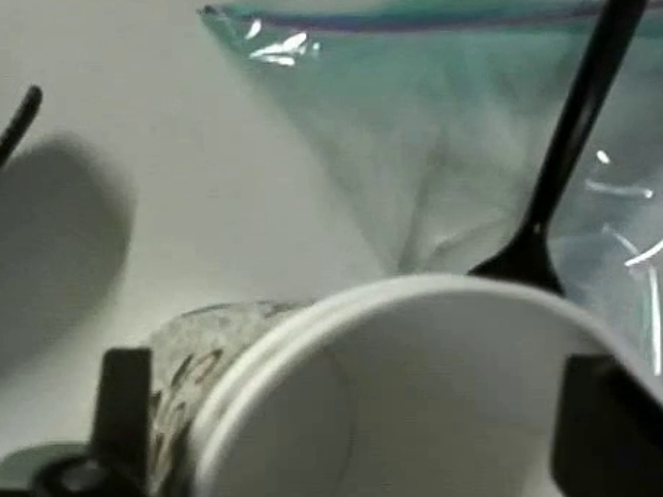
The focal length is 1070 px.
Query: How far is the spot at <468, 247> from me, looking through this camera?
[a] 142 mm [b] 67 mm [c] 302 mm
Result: [c]
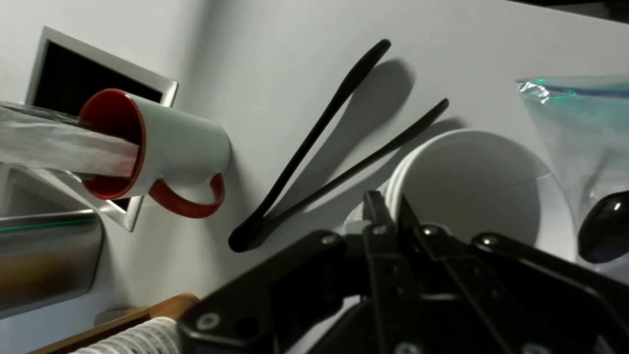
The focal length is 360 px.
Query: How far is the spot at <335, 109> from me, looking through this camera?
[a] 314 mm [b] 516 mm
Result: [a]
